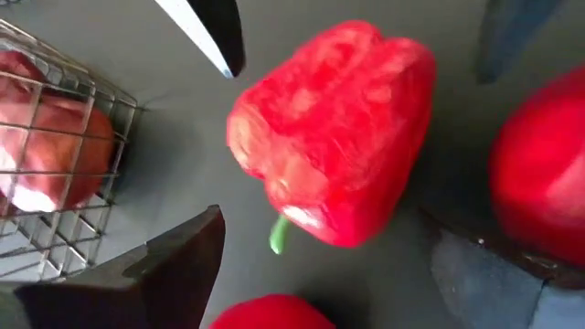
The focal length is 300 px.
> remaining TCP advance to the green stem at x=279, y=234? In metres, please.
0.032 m
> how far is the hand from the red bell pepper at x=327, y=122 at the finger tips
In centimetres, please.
4.4 cm
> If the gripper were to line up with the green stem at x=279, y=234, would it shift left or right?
left
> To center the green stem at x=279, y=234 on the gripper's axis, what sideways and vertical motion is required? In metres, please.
left by 0.018 m / down by 0.027 m
